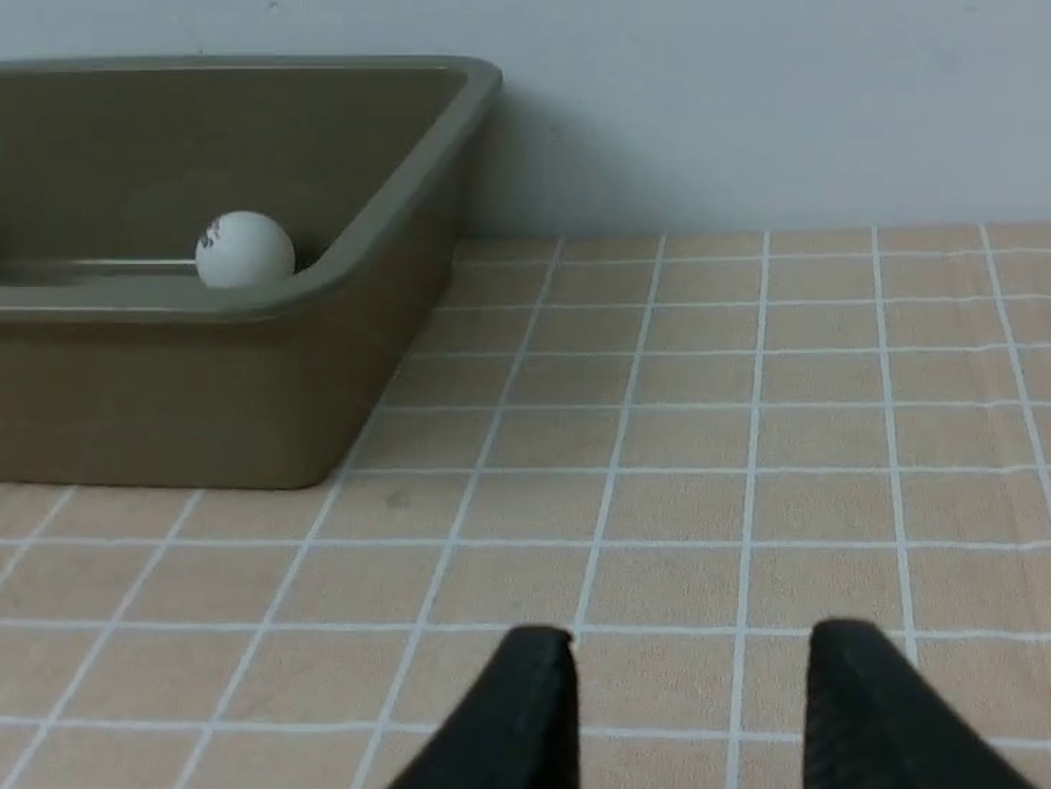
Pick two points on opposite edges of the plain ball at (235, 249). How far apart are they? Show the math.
Physical size ≈ 3.9 cm
Opposite edges: (195, 249), (293, 249)
Apparent size = 293 - 195 = 98 px
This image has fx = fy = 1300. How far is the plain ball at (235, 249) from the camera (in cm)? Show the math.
Distance from the camera = focal length × physical size / apparent size = 1300 × 3.9 / 98 = 51.7 cm
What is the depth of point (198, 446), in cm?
43.7
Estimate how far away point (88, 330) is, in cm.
39.8
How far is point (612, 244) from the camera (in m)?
0.605
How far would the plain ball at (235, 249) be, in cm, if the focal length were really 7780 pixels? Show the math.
Distance from the camera = focal length × physical size / apparent size = 7780 × 3.9 / 98 = 309.6 cm
